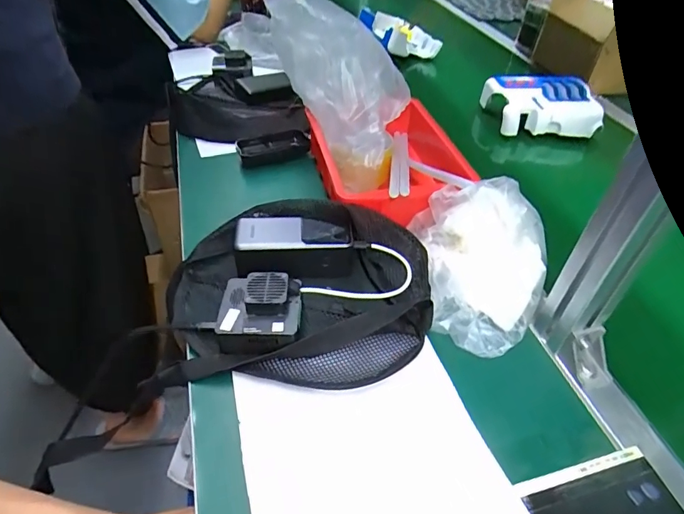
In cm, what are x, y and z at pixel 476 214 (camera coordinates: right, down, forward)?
(15.1, -4.7, 50.8)

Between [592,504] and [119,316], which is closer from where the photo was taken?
[592,504]

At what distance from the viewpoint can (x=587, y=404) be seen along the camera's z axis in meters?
0.429

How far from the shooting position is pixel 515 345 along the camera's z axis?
18.13 inches

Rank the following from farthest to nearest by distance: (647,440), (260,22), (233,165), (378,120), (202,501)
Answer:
(260,22) → (233,165) → (378,120) → (647,440) → (202,501)

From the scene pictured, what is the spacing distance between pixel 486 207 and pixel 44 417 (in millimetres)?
1328

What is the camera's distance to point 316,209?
524 mm

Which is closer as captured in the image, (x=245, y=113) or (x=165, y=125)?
(x=245, y=113)

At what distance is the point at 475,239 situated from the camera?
507mm

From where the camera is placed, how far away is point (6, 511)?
0.351m

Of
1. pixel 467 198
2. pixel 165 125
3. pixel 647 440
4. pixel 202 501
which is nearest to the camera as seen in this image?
pixel 202 501

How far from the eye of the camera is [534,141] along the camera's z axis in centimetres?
79.2

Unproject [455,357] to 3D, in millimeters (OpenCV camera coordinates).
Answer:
(120, 106, 477)

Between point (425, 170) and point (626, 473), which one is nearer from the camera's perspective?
point (626, 473)

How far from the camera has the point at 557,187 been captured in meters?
0.875

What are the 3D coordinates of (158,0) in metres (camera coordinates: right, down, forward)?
(-0.418, -0.582, 1.029)

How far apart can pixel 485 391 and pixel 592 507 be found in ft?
0.455

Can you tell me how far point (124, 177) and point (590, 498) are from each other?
114.6 centimetres

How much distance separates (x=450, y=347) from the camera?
1.563 feet

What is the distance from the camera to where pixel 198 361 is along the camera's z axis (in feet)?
1.443

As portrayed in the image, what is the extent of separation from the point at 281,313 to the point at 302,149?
33.4 cm

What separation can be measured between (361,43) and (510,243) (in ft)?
1.012

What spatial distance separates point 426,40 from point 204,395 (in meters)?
0.915
